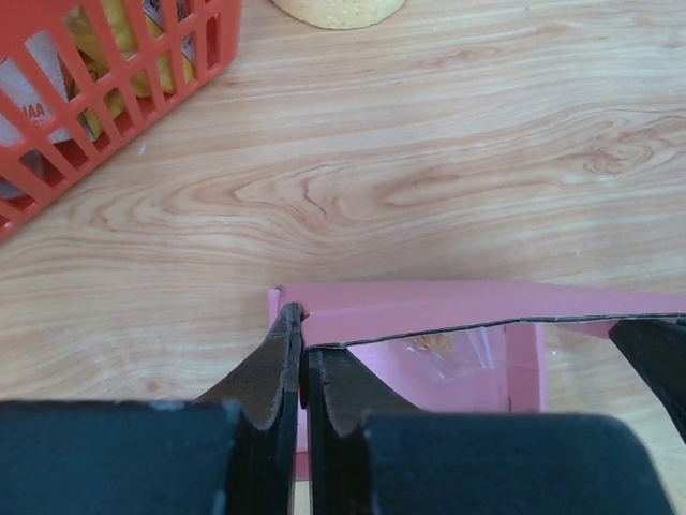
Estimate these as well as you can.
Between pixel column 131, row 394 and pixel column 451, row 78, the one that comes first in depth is pixel column 131, row 394.
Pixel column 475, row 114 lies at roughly 28 cm from the camera.
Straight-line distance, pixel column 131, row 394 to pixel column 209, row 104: 16 cm.
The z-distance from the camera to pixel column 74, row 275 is 23 cm.
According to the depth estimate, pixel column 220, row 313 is 24 cm from the camera.
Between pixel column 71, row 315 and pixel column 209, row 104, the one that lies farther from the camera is pixel column 209, row 104.
